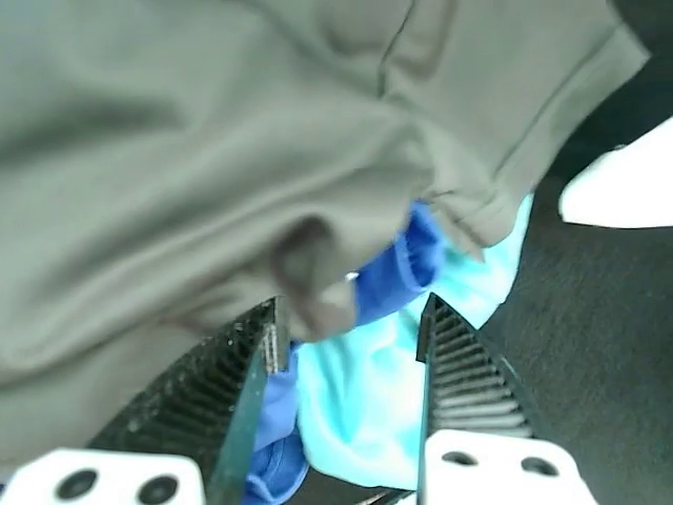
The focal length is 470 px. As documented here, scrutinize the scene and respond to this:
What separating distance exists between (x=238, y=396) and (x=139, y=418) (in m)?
0.020

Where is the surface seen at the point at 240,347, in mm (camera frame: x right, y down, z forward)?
(-23, 23, 116)

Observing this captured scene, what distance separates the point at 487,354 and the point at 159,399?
0.236 feet

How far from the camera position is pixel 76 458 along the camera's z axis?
7.8 cm

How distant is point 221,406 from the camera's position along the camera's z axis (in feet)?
0.318

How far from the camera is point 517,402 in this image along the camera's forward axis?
97 millimetres

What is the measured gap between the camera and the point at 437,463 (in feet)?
0.260

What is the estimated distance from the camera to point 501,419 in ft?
0.306

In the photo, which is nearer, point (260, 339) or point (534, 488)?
point (534, 488)

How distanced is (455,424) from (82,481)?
66 millimetres

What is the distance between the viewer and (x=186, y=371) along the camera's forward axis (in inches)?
4.08

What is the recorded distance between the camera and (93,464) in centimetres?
7.7

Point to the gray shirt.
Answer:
(190, 138)

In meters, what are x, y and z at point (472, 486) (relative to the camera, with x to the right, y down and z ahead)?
(0.022, 0.037, 0.075)

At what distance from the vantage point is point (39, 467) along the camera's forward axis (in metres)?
0.076

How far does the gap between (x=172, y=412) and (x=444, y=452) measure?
5.2cm
